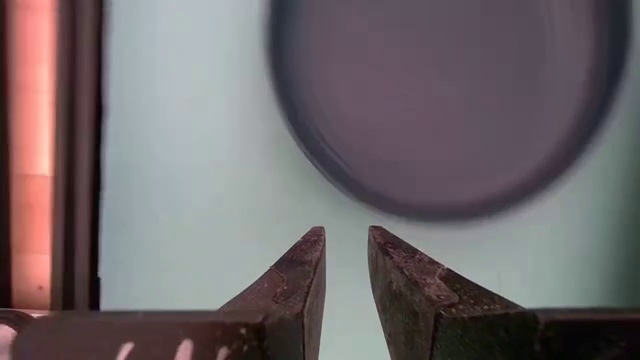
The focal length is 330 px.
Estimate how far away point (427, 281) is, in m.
0.066
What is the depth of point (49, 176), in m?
0.174
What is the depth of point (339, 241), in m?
0.196
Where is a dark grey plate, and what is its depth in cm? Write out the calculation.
Position in the image: (445, 94)
Endpoints: (284, 110), (606, 110)
Span in the image = 606 - 284 = 322 px
Physical span ≈ 18.5 cm
Depth = focal length × physical span / span in the image = 330 × 18.5 / 322 = 19.0 cm
